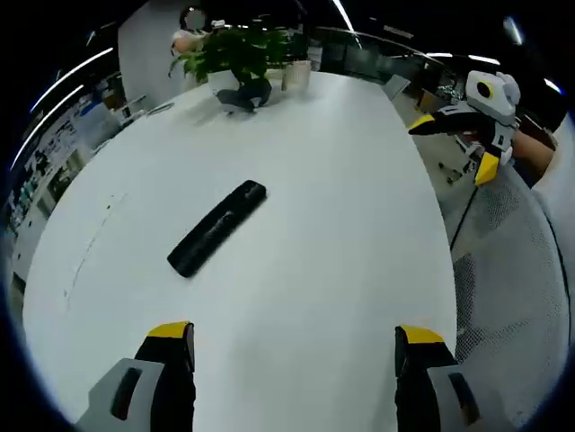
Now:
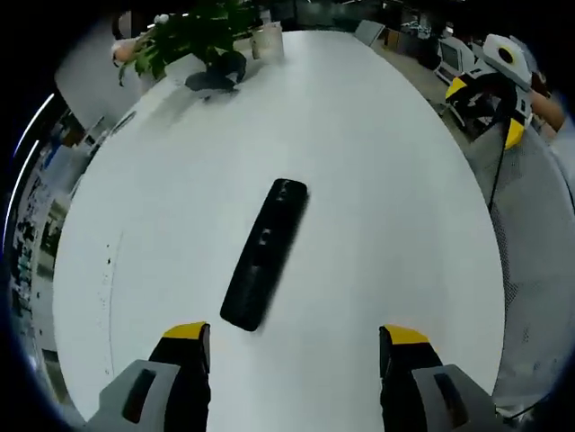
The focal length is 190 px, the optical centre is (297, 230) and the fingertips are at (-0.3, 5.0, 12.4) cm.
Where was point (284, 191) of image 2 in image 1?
[250, 189]
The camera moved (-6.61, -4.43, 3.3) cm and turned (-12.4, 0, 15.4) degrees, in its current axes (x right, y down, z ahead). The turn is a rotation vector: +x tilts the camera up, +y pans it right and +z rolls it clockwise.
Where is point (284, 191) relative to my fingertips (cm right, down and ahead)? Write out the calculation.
Same point in image 1: (250, 189)
Lens distortion: small
Corrected for the turn = (250, 189) rotated by (12.4, 0, -15.4) degrees = (231, 159)
Shift in x = 231 - 284 = -53 px
Pixels from centre = 231 - 297 = -66 px
Depth = (focal length * move right - pixels from centre * move ahead) / shift = (190 * (-6.61) - (-66) * 3.3) / (-53) = (-1255.9 - (-217.8)) / (-53) = -1038.1 / (-53) = 19.6 cm
Right of the camera ~ -1.4 cm
Down from the camera ~ -4.2 cm
Offset = (right, down, depth) - fingertips = (-1.4, -4.2, 19.6) - (-0.3, 5.0, 12.4) = (-1.1, -9.2, 7.2) cm
Would closing now pinch that exact spot? no
